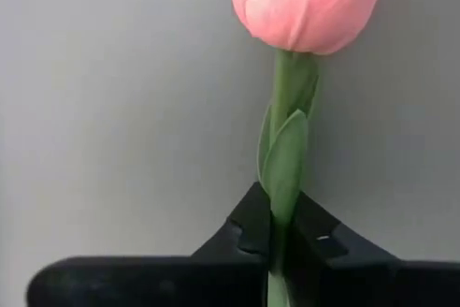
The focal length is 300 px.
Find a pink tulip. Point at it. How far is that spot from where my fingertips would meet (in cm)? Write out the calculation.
Where the fingertips would meet: pixel (276, 192), depth ≈ 10.9 cm
Pink tulip: pixel (303, 7), depth ≈ 7.3 cm
Forward = object depth − fingertip depth = 7.3 − 10.9 = -3.6 cm
Right of the fingertips ≈ 0.3 cm
Down from the fingertips ≈ -5.1 cm
Straight-line distance = √(forward² + right² + down²) = √((-3.6)² + 0.3² + (-5.1)²) = 6.2 cm
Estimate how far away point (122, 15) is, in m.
0.098
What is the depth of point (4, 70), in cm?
11.1
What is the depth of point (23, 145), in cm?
12.1
